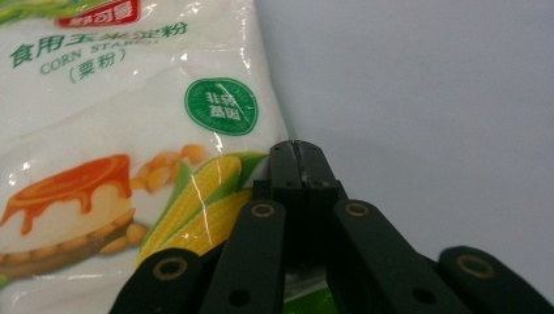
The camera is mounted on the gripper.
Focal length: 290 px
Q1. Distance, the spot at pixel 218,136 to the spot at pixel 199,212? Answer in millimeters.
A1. Approximately 31 millimeters

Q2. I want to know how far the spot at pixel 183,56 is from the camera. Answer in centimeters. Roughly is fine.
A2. Approximately 15 centimeters

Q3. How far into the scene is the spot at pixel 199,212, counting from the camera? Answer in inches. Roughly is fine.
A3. Approximately 4 inches

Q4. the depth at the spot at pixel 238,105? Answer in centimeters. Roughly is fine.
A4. Approximately 12 centimeters

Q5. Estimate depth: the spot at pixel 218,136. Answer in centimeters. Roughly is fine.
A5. Approximately 11 centimeters

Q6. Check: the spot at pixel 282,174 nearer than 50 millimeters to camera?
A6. No

